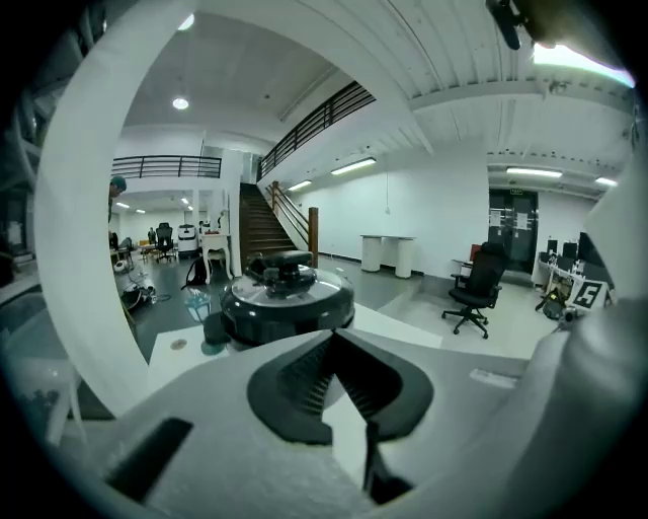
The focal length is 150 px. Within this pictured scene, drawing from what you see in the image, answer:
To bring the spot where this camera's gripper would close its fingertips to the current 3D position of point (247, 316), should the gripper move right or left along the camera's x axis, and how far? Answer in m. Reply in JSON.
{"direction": "left", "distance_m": 0.112}

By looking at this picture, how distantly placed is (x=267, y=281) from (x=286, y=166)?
442.7 centimetres

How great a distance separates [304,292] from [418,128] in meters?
2.697

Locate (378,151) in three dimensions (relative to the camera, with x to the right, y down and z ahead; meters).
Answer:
(1.075, -2.310, 2.874)

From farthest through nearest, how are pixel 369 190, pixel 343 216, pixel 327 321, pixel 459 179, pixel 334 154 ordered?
pixel 343 216
pixel 369 190
pixel 334 154
pixel 459 179
pixel 327 321

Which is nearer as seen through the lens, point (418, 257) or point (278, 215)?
point (418, 257)

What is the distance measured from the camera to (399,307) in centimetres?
200.5

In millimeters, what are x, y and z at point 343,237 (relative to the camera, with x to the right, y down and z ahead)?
(407, -532, 4162)

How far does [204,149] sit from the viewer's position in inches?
163.98

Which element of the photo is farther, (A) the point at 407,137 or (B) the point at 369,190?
(B) the point at 369,190

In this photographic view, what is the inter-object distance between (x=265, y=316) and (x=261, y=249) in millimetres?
3108

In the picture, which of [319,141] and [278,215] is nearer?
[319,141]

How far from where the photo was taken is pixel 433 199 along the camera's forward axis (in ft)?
7.932

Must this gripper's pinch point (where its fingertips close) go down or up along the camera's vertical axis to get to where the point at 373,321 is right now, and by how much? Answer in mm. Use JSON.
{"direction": "down", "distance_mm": 199}

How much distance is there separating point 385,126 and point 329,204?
2765mm

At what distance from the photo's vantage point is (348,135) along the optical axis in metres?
2.251

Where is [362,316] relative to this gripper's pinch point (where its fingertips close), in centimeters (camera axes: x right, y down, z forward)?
(13.1, 19.2, 48.4)

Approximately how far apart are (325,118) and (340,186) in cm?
178.8

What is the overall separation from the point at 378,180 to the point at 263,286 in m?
3.689

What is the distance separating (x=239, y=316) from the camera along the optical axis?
0.178 metres

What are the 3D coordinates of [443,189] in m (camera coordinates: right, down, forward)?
(2.082, -1.233, 2.251)

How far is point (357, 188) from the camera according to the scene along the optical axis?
3.635m

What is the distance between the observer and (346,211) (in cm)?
397.5

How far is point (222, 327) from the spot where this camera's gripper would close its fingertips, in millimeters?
203

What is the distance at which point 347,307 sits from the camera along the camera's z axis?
9.36 inches

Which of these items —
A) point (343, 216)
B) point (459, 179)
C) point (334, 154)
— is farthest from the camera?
point (343, 216)

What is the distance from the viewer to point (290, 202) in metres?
3.755
